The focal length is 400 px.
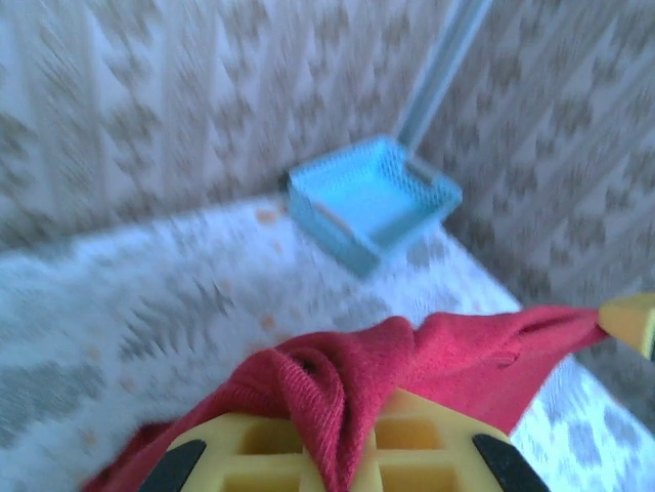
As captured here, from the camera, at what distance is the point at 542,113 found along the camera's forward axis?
0.666m

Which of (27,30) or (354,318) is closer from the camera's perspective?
(27,30)

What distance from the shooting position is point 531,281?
0.761 meters

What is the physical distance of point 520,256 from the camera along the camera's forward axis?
767 millimetres

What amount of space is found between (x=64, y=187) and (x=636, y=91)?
2.601 feet

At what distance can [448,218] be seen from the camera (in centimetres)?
87.4

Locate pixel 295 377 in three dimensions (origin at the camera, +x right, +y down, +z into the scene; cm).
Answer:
(-0.6, 2.3, 7.1)

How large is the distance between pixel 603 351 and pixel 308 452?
81.1 centimetres

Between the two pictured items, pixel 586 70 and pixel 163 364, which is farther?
pixel 586 70

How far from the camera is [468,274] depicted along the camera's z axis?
0.748 meters

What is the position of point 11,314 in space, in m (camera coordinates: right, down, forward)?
(-0.367, 0.077, 0.454)

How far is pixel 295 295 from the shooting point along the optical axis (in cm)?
59.5

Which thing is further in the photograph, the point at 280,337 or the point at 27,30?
the point at 280,337

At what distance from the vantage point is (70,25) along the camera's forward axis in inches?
15.46

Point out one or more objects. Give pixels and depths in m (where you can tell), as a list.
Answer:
- basket [374, 200]: 0.810 m
- t-shirt [450, 354]

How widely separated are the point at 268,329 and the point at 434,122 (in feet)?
1.849

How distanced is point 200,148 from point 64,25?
0.737 feet

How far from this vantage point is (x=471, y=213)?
826 millimetres
